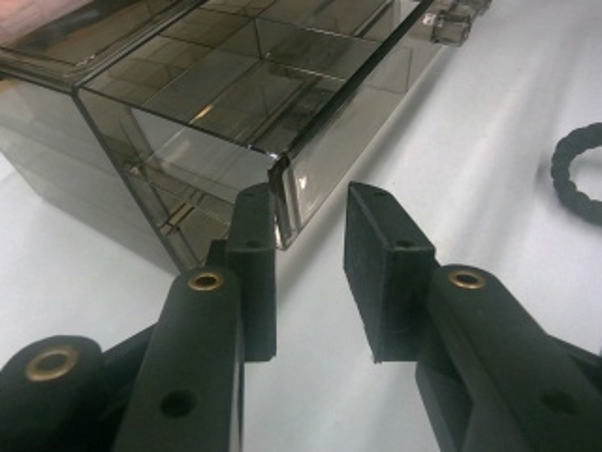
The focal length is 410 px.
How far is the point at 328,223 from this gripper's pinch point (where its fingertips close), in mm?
92

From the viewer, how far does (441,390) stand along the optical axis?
74mm

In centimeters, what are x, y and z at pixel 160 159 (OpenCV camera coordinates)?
(-5.2, -2.4, 14.7)

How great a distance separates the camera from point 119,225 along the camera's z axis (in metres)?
0.18

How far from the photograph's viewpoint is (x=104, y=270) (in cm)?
20.1

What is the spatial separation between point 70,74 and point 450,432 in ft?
0.43

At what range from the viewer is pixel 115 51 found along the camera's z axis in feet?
0.40

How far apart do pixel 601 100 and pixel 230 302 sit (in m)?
0.27

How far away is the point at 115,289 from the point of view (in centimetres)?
19.3

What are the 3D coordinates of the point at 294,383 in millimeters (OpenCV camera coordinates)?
(-3, 60, 155)

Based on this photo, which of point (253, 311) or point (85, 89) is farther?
point (85, 89)

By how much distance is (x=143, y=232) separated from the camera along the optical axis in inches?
6.70

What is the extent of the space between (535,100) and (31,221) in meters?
0.31

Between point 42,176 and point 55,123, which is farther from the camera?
point 42,176

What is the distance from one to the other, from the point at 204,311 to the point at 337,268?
0.411 feet

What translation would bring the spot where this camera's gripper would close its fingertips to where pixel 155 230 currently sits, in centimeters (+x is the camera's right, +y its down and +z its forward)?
(-6.4, -0.5, 4.7)

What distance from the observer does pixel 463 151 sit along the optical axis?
0.745 ft

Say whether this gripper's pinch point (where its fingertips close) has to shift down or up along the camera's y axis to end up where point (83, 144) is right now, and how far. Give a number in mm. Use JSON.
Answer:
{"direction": "up", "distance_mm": 35}

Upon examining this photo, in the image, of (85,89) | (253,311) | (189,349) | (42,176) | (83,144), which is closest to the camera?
(189,349)

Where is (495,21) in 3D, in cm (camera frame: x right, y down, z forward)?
(14.8, -15.5, 31.4)

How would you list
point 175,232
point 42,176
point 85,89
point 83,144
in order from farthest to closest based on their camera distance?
point 42,176, point 175,232, point 83,144, point 85,89

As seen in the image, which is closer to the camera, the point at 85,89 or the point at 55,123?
the point at 85,89

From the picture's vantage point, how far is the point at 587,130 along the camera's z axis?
19.8 centimetres

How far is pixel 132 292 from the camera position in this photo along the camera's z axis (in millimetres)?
190

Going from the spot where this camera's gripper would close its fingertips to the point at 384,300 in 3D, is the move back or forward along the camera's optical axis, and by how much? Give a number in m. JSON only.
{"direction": "back", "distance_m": 0.031}

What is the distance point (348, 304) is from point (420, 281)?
0.318 feet
